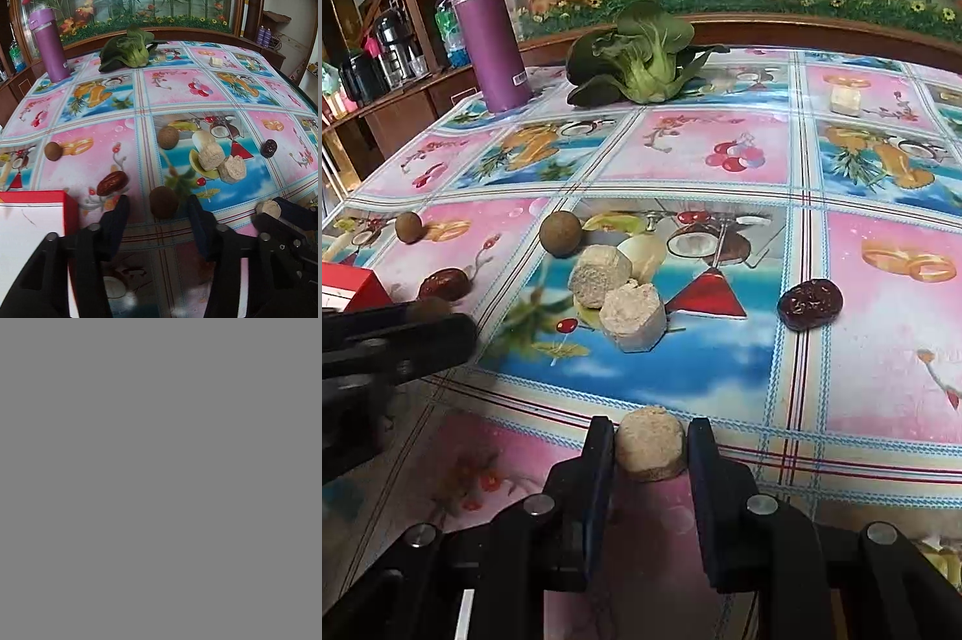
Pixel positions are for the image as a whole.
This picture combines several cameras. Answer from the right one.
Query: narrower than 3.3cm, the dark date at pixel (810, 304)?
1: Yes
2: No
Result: 1
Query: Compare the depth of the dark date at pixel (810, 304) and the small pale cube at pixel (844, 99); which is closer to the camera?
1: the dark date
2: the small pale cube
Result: 1
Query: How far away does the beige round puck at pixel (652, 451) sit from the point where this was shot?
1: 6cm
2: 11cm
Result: 2
